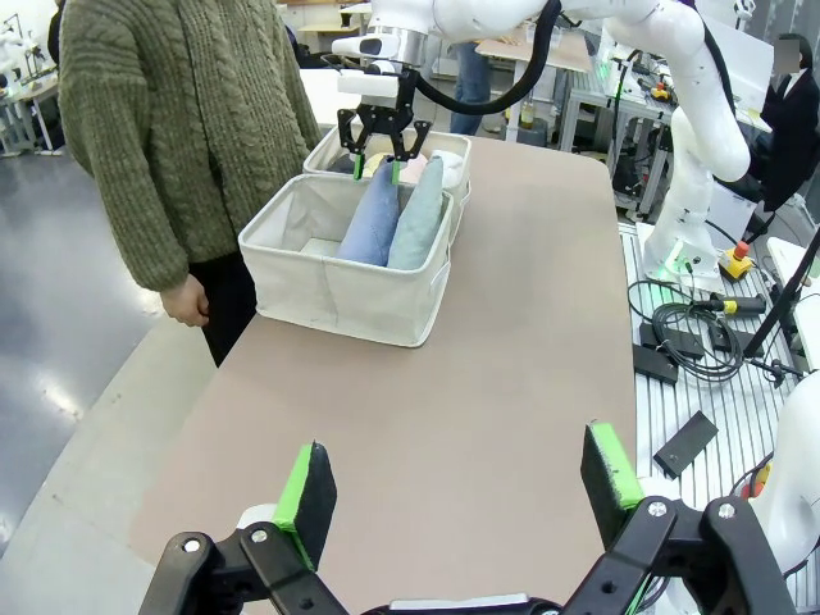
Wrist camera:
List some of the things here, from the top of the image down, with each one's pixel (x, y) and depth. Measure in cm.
- white fabric storage basket: [329, 150], 88.6 cm
- white fabric storage basket: [288, 247], 77.4 cm

